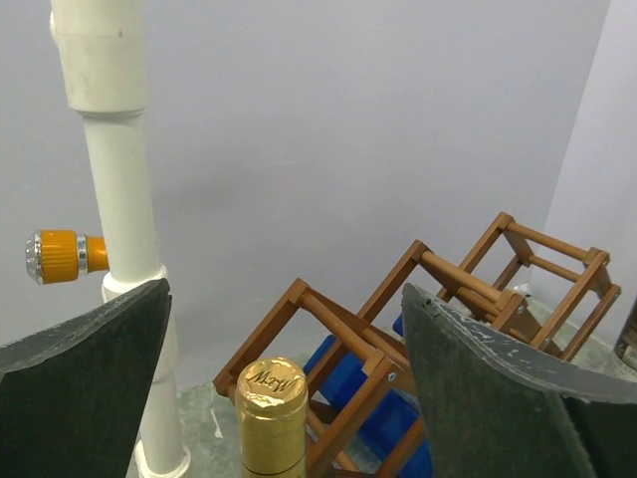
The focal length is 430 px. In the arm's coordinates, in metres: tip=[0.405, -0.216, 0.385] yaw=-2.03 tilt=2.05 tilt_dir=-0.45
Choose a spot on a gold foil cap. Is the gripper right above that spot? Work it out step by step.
Gold foil cap: pixel (273, 397)
Where the gripper would land: (285, 387)
Offset right in the image: about -0.004 m
Offset up in the image: about -0.005 m
Image right, in the arm's axes = (cos(yaw), sin(yaw)) = (cos(-2.03), sin(-2.03)) = (-0.443, -0.896)
Image up, in the arm's axes = (-sin(yaw), cos(yaw)) = (0.896, -0.443)
Move = offset right * image right + offset up * image up = -0.004 * (-0.443, -0.896) + (-0.005) * (0.896, -0.443) = (-0.003, 0.006) m
Target = tip + move = (0.405, -0.216) + (-0.003, 0.006) = (0.402, -0.210) m
Distance to move = sqrt((-0.003)^2 + 0.006^2) = 0.007 m
Lined up (within 0.02 m)? 0.007 < 0.02, so yes
